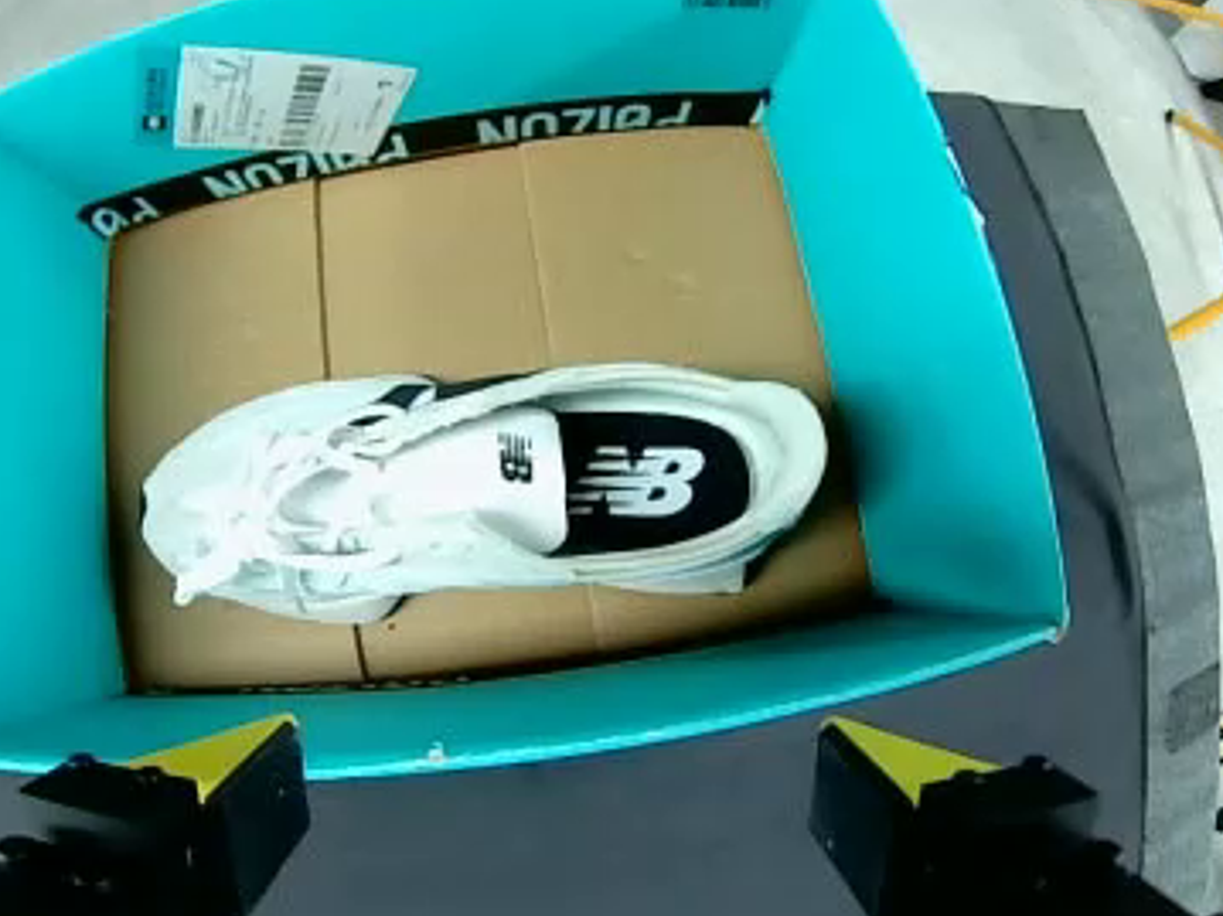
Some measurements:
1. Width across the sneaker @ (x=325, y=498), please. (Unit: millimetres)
Approximately 73 millimetres
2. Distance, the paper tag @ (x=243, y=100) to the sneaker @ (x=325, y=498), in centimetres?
Approximately 19.4 centimetres
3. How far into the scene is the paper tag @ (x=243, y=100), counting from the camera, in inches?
Approximately 10.9 inches
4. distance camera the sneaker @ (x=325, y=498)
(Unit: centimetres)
Approximately 25.5 centimetres
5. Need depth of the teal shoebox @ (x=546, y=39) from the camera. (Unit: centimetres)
Approximately 27.9 centimetres
